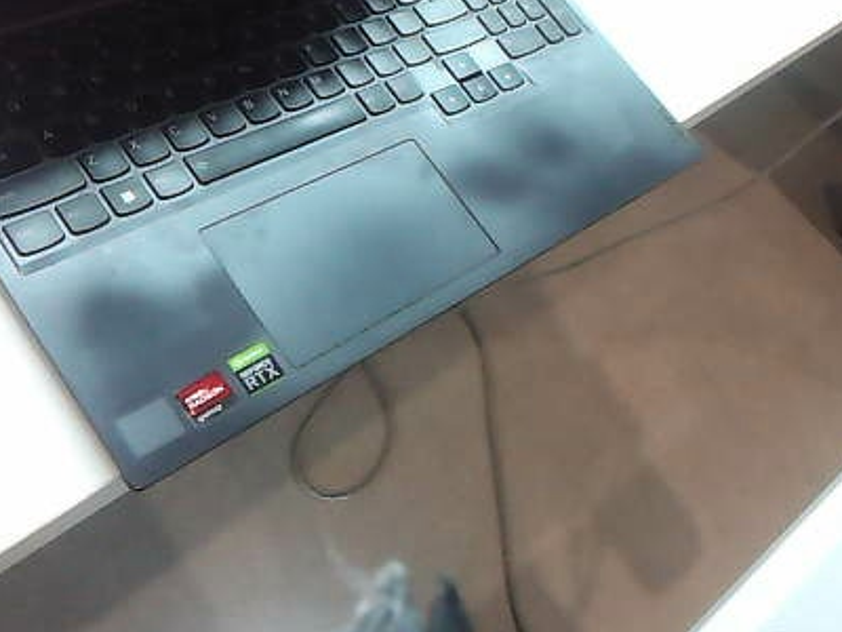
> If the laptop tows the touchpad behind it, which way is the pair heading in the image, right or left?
Left
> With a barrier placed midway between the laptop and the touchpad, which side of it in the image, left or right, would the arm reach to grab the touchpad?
Right
